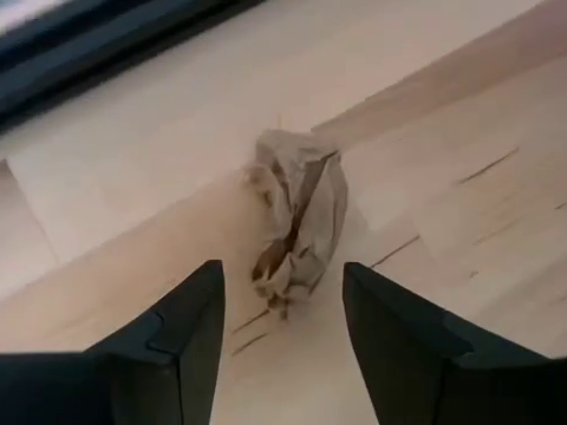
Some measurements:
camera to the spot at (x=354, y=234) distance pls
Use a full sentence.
The estimated depth of the spot at (x=354, y=234) from the camera is 14.2 centimeters.
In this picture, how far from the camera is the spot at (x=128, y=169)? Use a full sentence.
The estimated depth of the spot at (x=128, y=169) from the camera is 13.3 centimeters.
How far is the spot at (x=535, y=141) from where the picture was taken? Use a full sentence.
The spot at (x=535, y=141) has a depth from the camera of 15.6 centimeters.
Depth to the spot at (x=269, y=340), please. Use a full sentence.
In camera coordinates, the spot at (x=269, y=340) has a depth of 13.4 centimeters.
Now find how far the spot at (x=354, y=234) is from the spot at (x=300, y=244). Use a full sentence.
The distance of the spot at (x=300, y=244) from the spot at (x=354, y=234) is about 2.9 centimeters.
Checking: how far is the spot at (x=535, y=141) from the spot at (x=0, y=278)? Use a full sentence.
The spot at (x=0, y=278) lies at a distance from the spot at (x=535, y=141) of about 20.4 centimeters.
